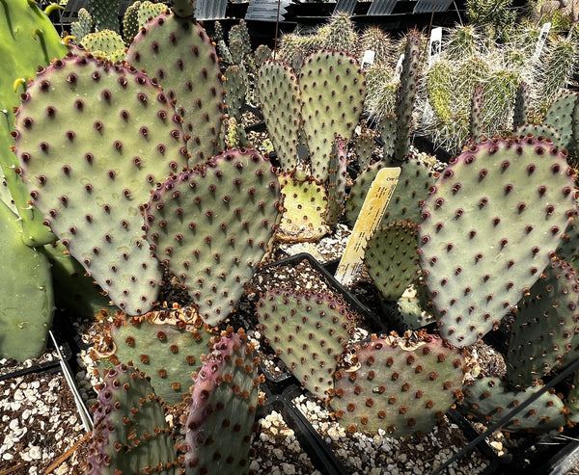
The breadth of the purple-edged cactus pad near (x=100, y=168) is about 0.085 m.
End to end, the purple-edged cactus pad near (x=100, y=168) spans about 0.135 m.
The camera is separated from the purple-edged cactus pad near (x=100, y=168) by 0.350 m.
